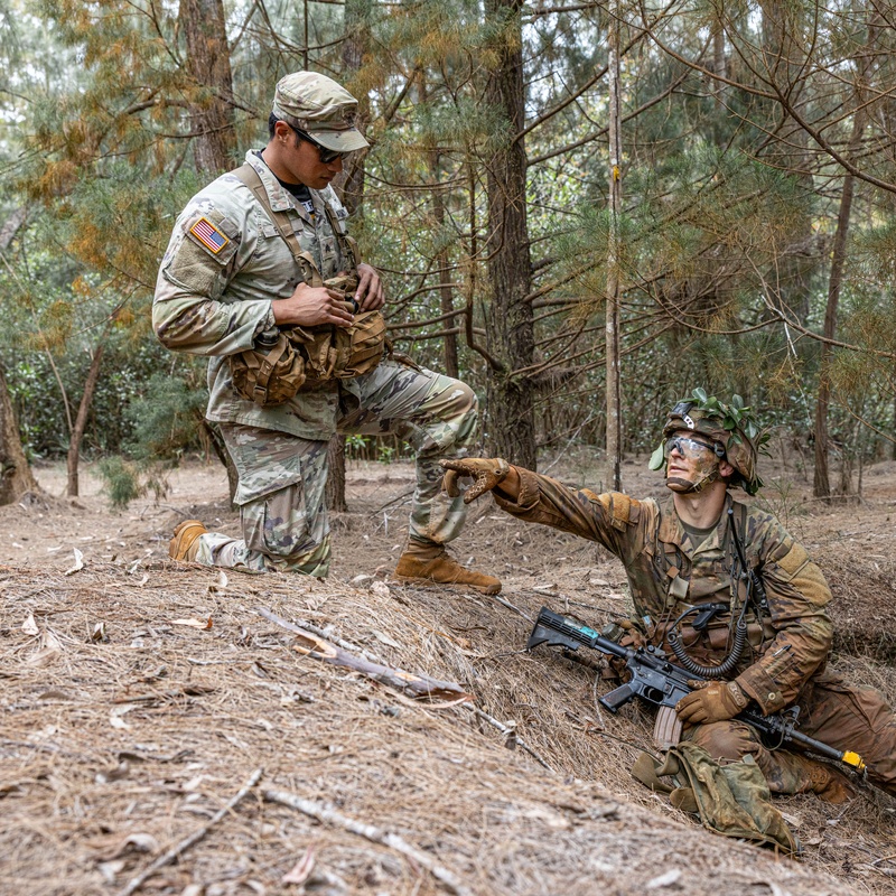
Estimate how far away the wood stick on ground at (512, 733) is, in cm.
321.1
